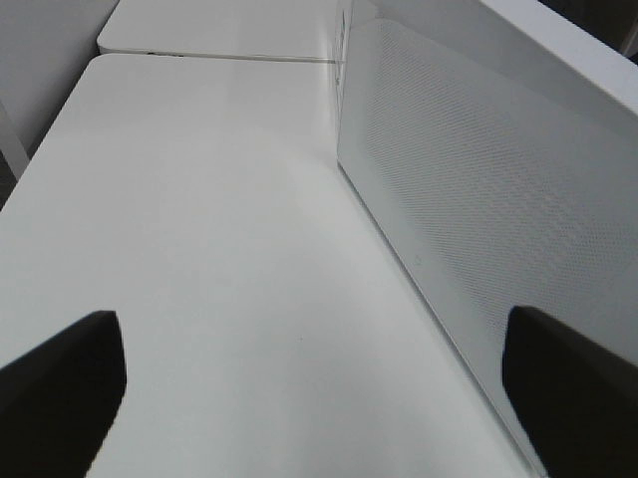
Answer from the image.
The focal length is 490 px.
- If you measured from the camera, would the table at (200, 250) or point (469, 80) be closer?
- The closer one is point (469, 80).
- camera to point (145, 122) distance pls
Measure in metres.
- Its depth is about 0.568 metres.
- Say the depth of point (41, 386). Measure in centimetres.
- It's roughly 8.6 centimetres from the lens.
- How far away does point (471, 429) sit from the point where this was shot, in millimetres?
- Somewhere near 343 millimetres.
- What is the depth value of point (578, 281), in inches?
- I'd estimate 9.9 inches.
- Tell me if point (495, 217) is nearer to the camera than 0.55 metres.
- yes
